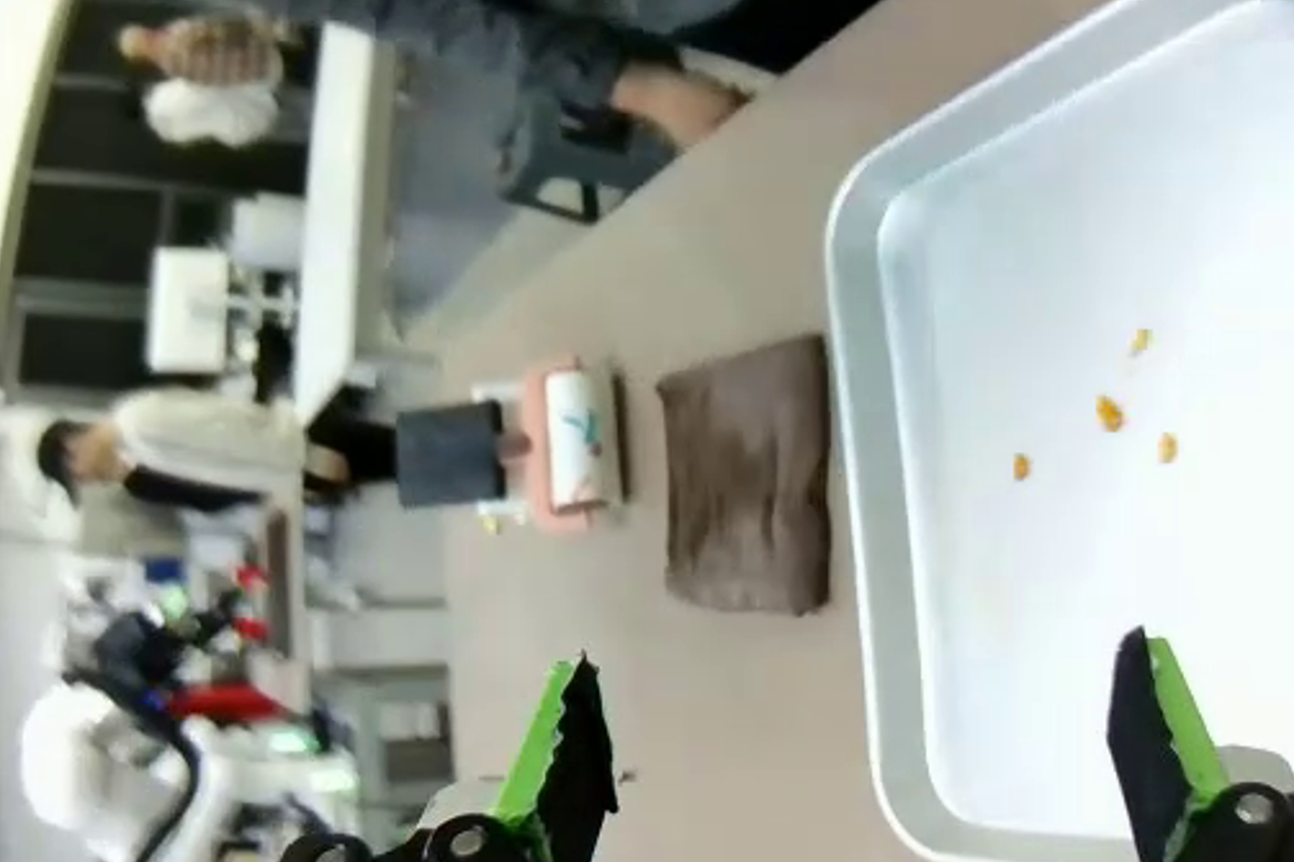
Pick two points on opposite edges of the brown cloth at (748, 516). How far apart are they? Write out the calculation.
Real size ≈ 15.5 cm
Opposite edges: (742, 356), (753, 611)
Apparent size = √((753 - 742)² + (611 - 356)²) = 255 px
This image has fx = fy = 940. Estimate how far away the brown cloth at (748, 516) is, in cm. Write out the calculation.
Depth = focal length × real size / apparent size = 940 × 15.5 / 255 = 57.1 cm
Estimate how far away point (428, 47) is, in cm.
71.0
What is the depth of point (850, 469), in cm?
46.1
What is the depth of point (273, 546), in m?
2.23
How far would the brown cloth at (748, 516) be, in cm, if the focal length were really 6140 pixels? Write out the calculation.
Depth = focal length × real size / apparent size = 6140 × 15.5 / 255 = 373.2 cm
